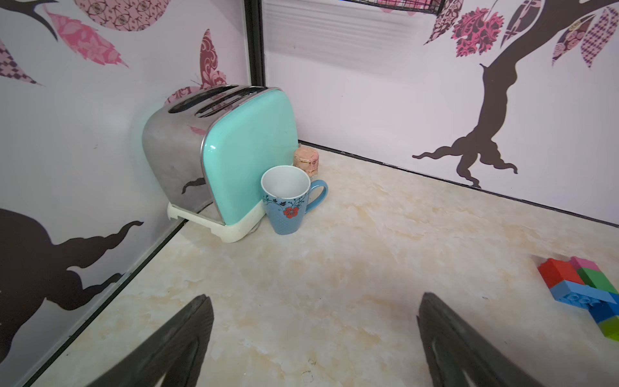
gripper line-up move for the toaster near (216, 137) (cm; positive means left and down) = [+13.4, -0.7]
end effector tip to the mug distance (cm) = 31.2
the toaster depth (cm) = 30.3
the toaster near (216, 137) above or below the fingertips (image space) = above
